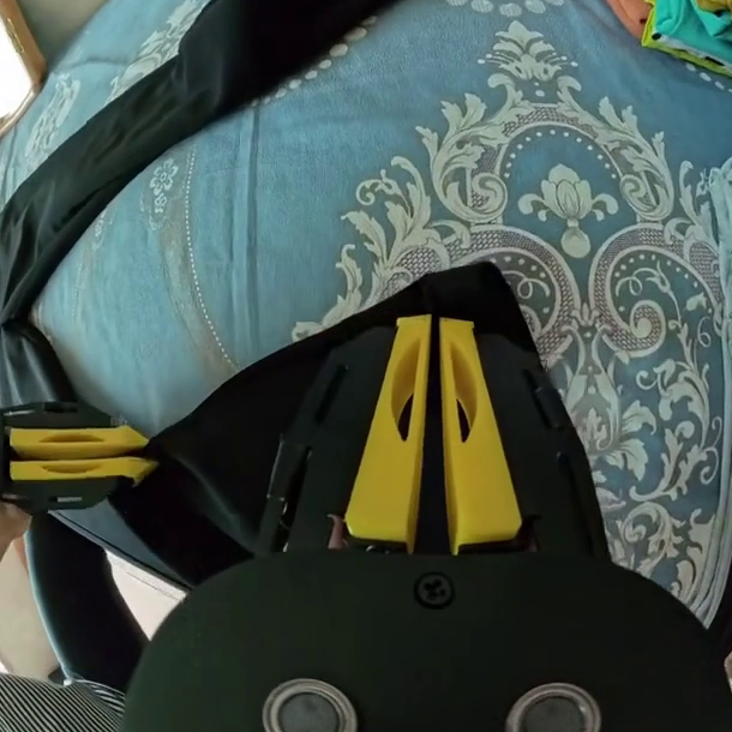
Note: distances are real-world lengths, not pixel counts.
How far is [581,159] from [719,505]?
31.6cm

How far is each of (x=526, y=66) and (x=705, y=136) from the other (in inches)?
6.99

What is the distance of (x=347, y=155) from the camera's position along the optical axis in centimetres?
24.2

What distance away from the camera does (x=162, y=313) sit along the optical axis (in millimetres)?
311

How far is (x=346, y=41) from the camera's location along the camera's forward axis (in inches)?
9.32

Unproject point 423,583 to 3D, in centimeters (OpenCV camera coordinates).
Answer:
(0.8, 3.6, 4.9)

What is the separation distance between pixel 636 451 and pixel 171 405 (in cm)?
41.0

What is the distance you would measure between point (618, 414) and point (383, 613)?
23.2cm

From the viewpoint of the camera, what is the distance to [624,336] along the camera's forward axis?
0.19 meters

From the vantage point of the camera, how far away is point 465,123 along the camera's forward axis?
0.21m

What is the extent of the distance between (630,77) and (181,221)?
0.45m

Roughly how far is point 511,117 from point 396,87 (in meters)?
0.10

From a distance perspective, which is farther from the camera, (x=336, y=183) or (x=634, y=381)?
(x=336, y=183)

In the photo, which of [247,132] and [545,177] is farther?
[247,132]

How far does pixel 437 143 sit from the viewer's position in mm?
220

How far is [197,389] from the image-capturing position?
299 mm

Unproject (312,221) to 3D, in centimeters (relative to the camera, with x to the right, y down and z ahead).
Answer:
(-4.6, -11.3, 25.4)

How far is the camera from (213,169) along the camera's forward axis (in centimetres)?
28.5

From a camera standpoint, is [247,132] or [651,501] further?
[247,132]

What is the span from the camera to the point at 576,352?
204mm

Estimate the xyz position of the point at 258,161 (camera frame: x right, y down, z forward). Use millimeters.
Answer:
(-105, -179, 268)
